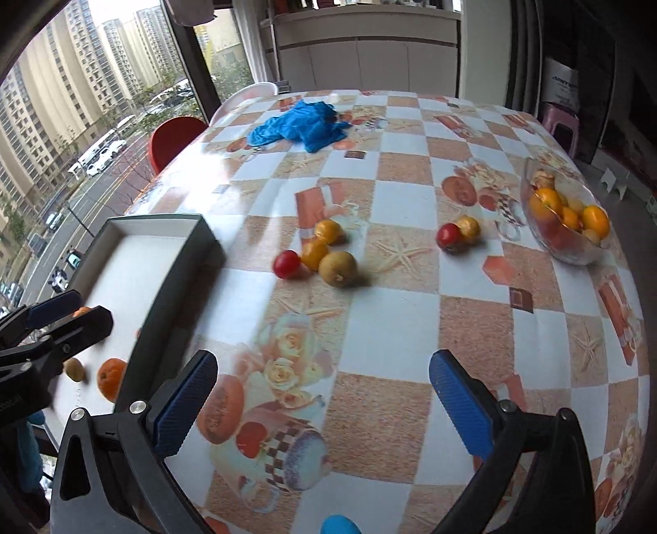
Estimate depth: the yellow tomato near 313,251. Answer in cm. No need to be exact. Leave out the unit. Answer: 19
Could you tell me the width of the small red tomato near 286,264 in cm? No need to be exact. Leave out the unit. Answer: 2
